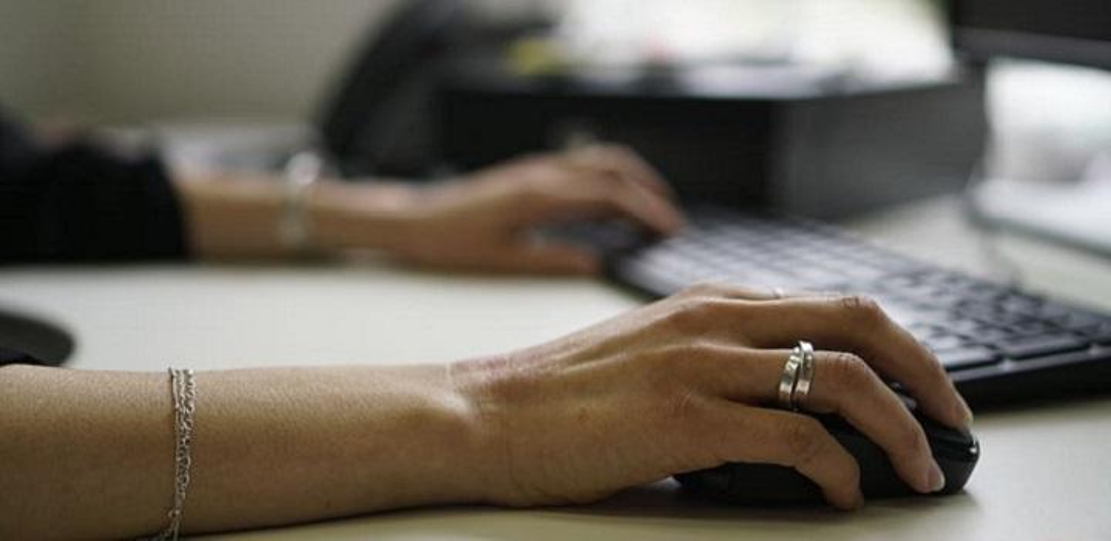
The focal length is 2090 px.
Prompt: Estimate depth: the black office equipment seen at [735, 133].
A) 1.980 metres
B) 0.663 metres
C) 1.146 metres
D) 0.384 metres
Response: C

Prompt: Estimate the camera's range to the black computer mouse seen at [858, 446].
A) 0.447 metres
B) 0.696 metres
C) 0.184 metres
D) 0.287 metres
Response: B

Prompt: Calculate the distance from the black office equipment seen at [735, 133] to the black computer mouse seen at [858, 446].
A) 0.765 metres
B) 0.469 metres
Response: B

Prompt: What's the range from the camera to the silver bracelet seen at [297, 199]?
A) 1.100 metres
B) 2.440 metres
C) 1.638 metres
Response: A

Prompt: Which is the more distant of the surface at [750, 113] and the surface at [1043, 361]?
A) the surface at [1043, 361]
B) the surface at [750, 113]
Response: B

